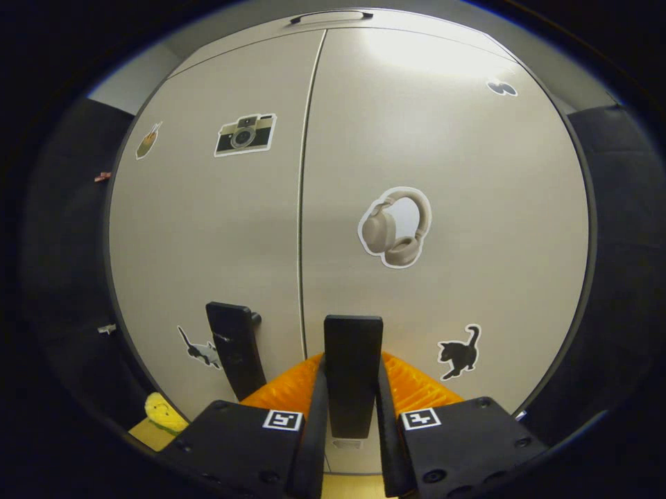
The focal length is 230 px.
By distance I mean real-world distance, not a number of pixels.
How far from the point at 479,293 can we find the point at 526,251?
0.055m

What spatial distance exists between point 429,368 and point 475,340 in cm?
4.3

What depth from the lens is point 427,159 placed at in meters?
0.124

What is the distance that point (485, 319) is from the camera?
0.417 ft

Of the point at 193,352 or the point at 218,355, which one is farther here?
the point at 193,352

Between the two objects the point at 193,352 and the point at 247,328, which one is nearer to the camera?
the point at 247,328

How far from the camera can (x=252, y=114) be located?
136 millimetres

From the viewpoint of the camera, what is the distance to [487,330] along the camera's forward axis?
0.127 m

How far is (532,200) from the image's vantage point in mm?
115

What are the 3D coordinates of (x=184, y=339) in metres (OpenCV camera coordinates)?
(-0.148, 0.098, 0.164)

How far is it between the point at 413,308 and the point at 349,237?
0.068 meters

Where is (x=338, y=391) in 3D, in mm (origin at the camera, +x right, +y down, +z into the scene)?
(1, 94, 106)

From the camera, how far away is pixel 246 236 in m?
0.144

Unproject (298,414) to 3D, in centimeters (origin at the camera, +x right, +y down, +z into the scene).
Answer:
(-1.5, 7.0, 6.1)

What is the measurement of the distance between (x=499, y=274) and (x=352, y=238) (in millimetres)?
109

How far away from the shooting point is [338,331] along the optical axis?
10.5 cm

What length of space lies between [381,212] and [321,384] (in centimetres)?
11.7

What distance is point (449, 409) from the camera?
0.171ft

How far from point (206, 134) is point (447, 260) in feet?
0.717

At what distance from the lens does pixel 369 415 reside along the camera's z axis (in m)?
0.106
